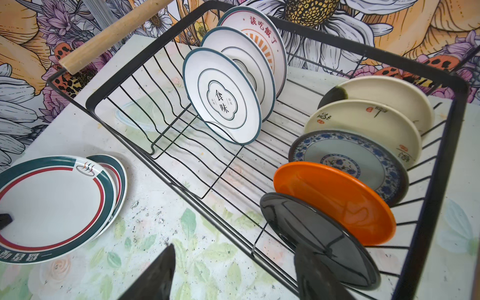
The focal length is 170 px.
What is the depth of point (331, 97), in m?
0.274
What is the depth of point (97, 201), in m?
0.352
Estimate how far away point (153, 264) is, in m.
0.075
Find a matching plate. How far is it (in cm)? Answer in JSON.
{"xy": [118, 176], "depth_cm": 36.3}
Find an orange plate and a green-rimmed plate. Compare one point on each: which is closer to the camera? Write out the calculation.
Orange plate: at (335, 200), depth ≈ 21.0 cm
Green-rimmed plate: at (49, 205), depth ≈ 36.1 cm
Depths: 21.0 < 36.1
Closer to the camera: orange plate
